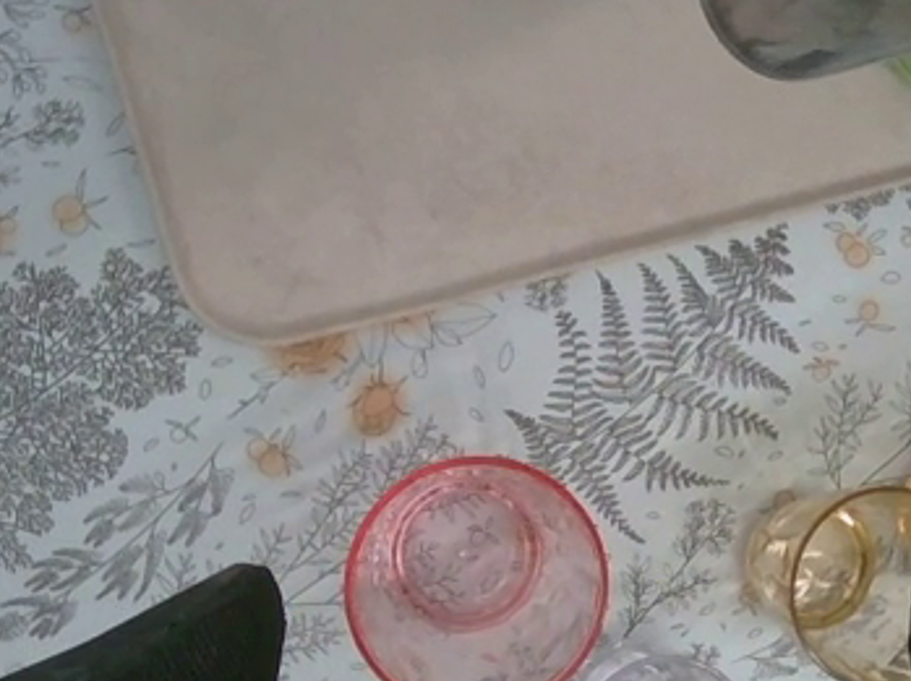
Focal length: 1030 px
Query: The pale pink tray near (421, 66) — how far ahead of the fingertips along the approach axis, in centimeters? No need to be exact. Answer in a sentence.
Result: Moving straight along its axis, the tool tip reaches the level of the pale pink tray near (421, 66) after 29 centimeters.
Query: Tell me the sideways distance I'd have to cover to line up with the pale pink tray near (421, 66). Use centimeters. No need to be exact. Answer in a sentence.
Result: To be in line with the pale pink tray near (421, 66), the fingertips should slide 7 centimeters left.
